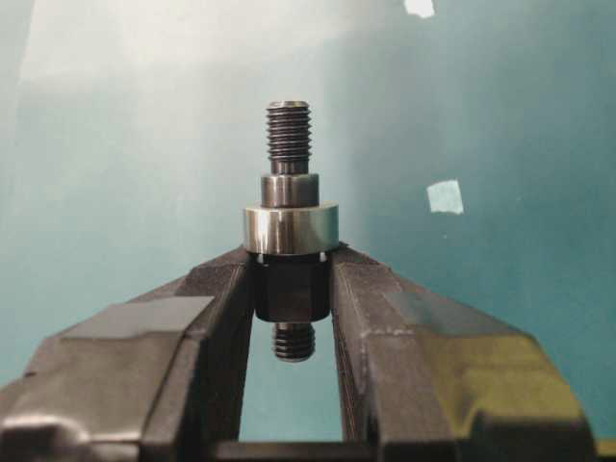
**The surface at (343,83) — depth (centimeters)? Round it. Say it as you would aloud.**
Twenty-five centimetres.

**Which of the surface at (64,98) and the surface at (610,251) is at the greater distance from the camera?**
The surface at (64,98).

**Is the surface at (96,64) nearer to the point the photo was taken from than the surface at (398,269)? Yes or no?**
No.

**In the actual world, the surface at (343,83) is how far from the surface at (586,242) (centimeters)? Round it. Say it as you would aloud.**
Eleven centimetres.

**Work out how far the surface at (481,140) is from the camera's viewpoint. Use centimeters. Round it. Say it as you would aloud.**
Twenty-four centimetres.

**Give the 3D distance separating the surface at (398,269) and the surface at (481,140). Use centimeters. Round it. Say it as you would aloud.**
Six centimetres.

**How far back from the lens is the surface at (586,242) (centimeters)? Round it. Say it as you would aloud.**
Twenty-two centimetres.

